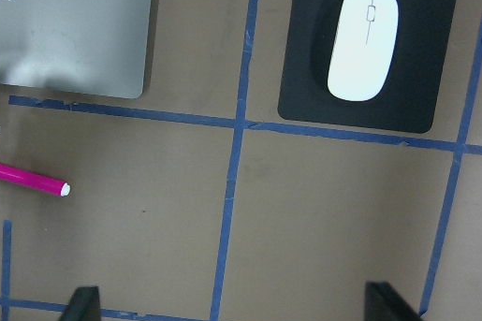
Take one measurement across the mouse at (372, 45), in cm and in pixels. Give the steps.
Real size ≈ 5.8 cm
Edges: (335, 38), (393, 50)
Size in pixels = √((393 - 335)² + (50 - 38)²) = 59 px
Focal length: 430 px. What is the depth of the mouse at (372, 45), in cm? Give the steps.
Depth = focal length × real size / size in pixels = 430 × 5.8 / 59 = 42.3 cm
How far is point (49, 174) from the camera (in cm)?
48.3
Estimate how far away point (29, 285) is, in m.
0.507
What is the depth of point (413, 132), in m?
0.463
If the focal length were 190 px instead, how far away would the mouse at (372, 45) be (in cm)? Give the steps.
Depth = focal length × real size / size in pixels = 190 × 5.8 / 59 = 18.7 cm
